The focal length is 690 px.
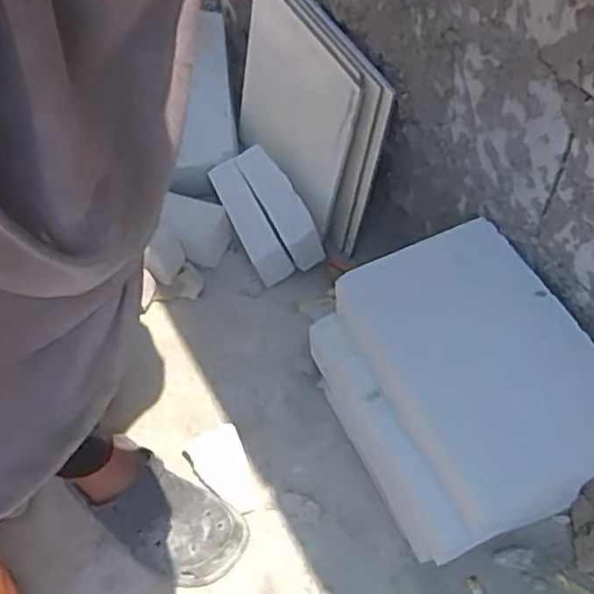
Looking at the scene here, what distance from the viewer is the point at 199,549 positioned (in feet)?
2.579

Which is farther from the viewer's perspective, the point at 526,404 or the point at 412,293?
the point at 412,293

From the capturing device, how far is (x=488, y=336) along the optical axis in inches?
29.73

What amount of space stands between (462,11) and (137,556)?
0.689 metres

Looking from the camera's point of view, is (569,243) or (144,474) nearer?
(569,243)

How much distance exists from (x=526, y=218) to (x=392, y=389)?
23.3 centimetres

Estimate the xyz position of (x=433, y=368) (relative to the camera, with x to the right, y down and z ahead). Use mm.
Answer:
(145, 78, 747)

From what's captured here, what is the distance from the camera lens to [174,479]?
2.706ft

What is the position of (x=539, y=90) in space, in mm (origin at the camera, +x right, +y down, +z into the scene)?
(218, -186, 633)

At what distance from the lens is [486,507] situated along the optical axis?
68.2 centimetres

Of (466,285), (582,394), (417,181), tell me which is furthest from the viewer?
(417,181)

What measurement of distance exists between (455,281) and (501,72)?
0.761 feet

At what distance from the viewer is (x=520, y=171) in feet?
2.359

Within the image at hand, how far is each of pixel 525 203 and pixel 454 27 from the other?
0.634ft

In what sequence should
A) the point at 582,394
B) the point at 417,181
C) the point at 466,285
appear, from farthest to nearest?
the point at 417,181 > the point at 466,285 > the point at 582,394

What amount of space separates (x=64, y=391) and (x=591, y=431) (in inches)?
22.07

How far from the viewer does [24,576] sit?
2.711 feet

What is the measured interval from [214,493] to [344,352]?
24.9 cm

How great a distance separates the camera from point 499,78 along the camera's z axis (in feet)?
2.230

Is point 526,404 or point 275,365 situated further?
point 275,365

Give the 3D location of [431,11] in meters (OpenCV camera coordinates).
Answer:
(0.138, -0.294, 0.723)

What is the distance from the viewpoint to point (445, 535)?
69.6 cm

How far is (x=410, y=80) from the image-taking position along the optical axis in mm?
822
